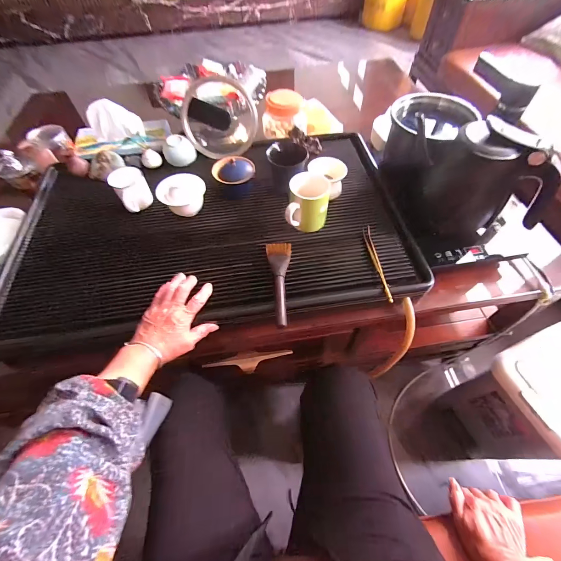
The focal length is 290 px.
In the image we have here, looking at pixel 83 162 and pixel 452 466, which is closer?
pixel 83 162

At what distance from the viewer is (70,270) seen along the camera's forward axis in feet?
2.213

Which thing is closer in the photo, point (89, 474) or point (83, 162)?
point (89, 474)

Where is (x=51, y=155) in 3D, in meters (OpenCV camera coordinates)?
(-0.575, -0.313, 0.728)

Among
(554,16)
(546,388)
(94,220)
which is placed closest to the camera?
(94,220)

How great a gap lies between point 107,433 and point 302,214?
1.418ft

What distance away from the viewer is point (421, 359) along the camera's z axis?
0.894 m

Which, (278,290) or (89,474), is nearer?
(89,474)

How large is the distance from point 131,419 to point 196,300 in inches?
8.18

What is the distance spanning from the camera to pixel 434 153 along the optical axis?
523 mm

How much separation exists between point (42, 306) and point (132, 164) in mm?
370

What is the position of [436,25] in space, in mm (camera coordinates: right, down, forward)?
(786, -1284, 1460)

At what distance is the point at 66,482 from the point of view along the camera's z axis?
226mm

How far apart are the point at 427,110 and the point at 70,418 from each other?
2.554 feet

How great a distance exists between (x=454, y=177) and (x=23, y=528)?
0.652 meters

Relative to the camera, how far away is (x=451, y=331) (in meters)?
0.799

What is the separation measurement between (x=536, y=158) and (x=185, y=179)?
586mm

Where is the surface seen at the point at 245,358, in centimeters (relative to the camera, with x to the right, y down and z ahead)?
(-7.6, 17.0, 63.4)

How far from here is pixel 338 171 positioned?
598 mm

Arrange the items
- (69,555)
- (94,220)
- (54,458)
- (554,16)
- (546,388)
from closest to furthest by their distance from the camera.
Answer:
(69,555) < (54,458) < (94,220) < (546,388) < (554,16)

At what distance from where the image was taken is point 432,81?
1.550 meters

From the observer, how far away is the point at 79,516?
0.218m

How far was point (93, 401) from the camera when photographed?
297 millimetres
